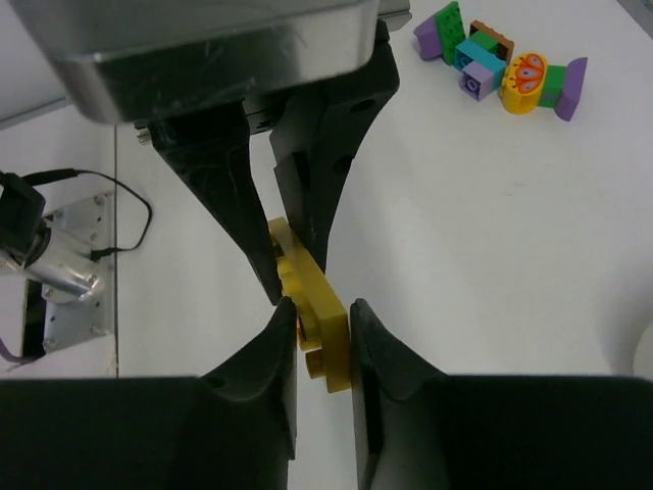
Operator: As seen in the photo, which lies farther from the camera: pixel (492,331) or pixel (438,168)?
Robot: pixel (438,168)
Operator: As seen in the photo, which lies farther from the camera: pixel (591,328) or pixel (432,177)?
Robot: pixel (432,177)
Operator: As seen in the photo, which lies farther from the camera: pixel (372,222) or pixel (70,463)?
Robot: pixel (372,222)
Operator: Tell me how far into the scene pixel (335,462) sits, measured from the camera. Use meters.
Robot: 0.356
